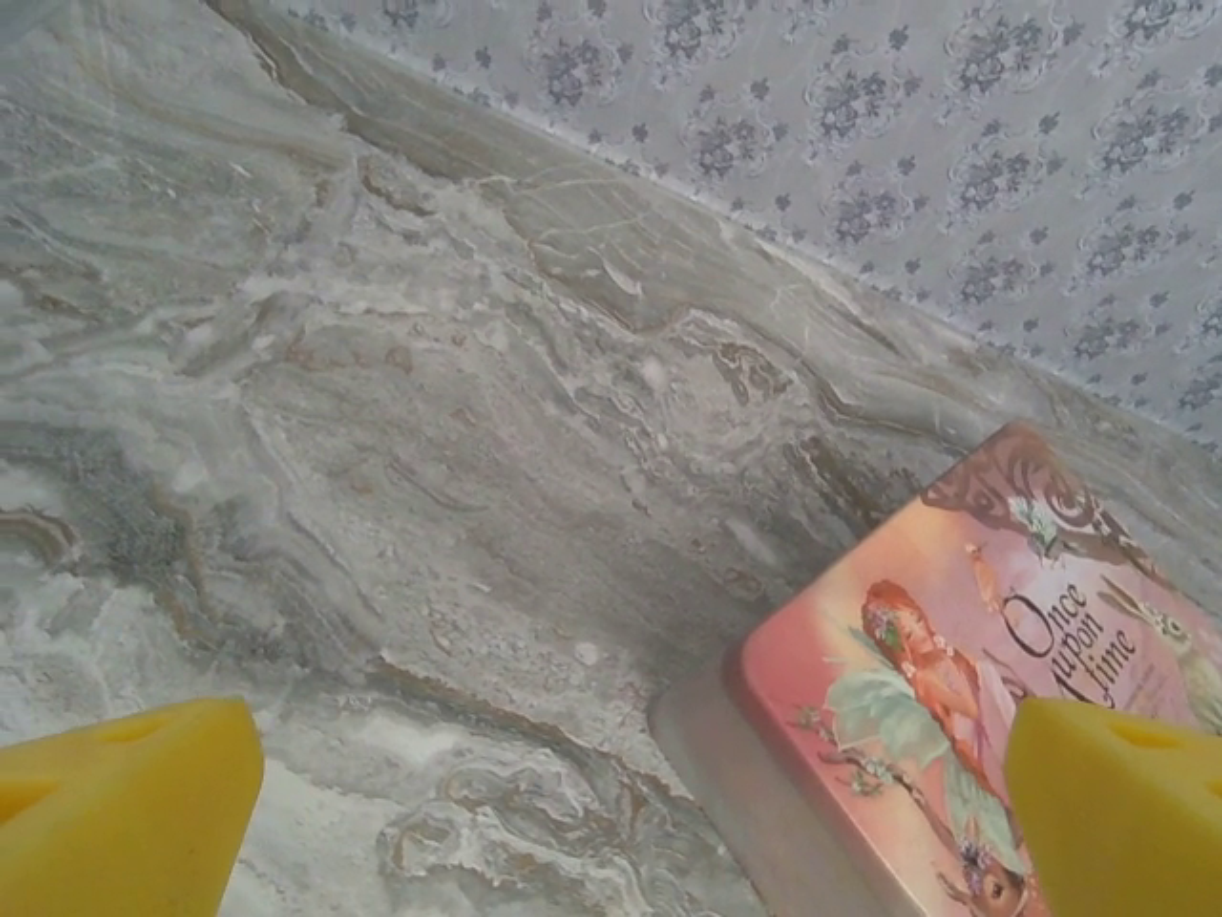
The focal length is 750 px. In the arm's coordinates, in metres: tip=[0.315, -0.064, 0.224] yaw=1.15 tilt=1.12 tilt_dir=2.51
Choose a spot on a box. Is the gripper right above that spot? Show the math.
Box: pixel (993, 705)
Where the gripper would land: (383, 900)
Gap right in the picture ≈ 0.203 m
Gap up in the picture ≈ 0.067 m
Picture right, in the arm's axes = (cos(yaw), sin(yaw)) = (cos(1.15), sin(1.15)) = (0.408, 0.913)
Picture up, in the arm's axes = (-sin(yaw), cos(yaw)) = (-0.913, 0.408)
Move = gap right · picture right + gap up · picture up = 0.203 · (0.408, 0.913) + 0.067 · (-0.913, 0.408) = (0.022, 0.213) m
Target = tip + move = (0.315, -0.064) + (0.022, 0.213) = (0.337, 0.149) m
Distance to move = √(0.022² + 0.213²) = 0.214 m
Lined up (within 0.02 m)? 0.214 ≥ 0.02, so no
